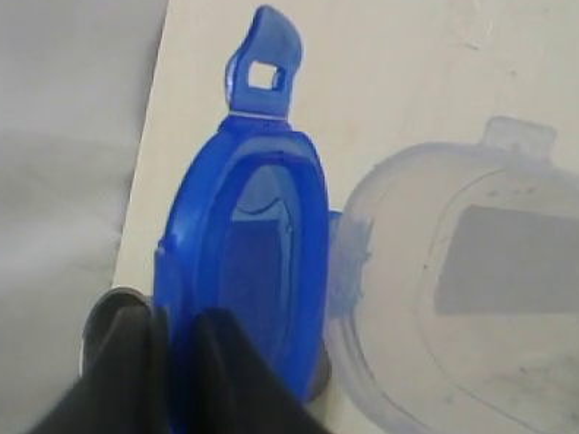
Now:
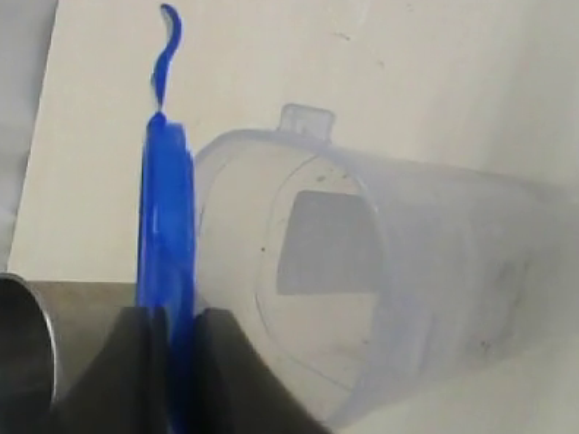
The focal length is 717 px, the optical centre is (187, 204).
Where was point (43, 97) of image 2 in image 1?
[148, 116]
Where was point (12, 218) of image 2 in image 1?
[117, 235]
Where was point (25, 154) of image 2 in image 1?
[131, 172]
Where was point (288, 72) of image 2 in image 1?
[409, 85]
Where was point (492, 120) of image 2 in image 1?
out of view
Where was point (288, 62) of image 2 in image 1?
[409, 74]
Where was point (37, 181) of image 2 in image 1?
[142, 199]
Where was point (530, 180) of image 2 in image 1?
out of view
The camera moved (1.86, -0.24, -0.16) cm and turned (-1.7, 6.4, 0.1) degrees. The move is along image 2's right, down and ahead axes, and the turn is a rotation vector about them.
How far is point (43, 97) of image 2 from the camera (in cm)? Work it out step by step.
Match in image 1: (148, 116)
Lens distortion: small
Corrected for the turn = (148, 116) rotated by (1.7, -6.4, -0.1) degrees = (66, 93)
Shift in x = 66 - 43 = 23 px
Pixels from centre = 66 - 187 = -121 px
Depth = (focal length * move right - pixels from centre * move ahead) / shift = (717 * 1.86 - (-121) * (-0.16)) / 23 = (1333.62 - 19.36) / 23 = 1314.26 / 23 = 57.1 cm
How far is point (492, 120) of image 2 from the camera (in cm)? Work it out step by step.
Match in image 1: out of view, so can't triangulate
Depth ≈ 31.0 cm
